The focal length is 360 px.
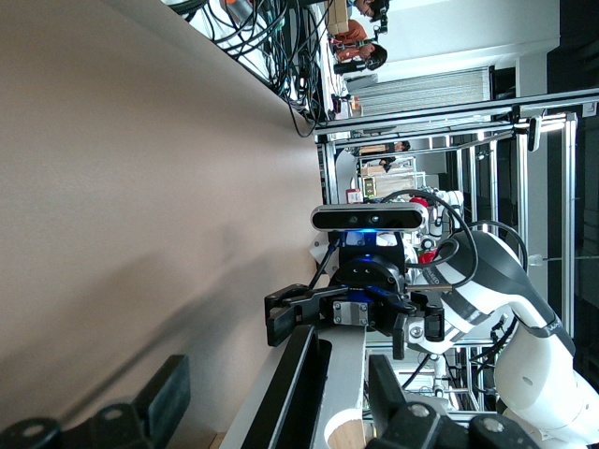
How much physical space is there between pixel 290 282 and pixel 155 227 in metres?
0.533

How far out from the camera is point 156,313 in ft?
1.105

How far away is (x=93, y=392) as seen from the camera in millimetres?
257

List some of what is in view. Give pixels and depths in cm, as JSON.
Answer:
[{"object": "handle", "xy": [304, 384], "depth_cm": 20.1}]

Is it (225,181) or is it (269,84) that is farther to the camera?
(269,84)

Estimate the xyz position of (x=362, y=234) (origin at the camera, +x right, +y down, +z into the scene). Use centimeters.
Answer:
(5.8, 0.5, 35.1)

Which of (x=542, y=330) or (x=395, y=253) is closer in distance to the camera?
(x=395, y=253)

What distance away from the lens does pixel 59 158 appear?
0.243 meters

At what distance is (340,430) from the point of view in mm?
201

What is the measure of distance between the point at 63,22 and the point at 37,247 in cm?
16.0

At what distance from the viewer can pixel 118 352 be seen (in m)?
0.284

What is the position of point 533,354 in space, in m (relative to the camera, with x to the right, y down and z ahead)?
(0.332, 0.181, 0.518)

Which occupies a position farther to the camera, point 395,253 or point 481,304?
point 481,304

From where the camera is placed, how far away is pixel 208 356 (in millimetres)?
429

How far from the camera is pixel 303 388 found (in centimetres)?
20.0

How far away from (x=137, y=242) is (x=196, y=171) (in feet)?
0.469

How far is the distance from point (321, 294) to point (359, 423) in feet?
0.417

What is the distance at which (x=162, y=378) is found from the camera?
0.433ft
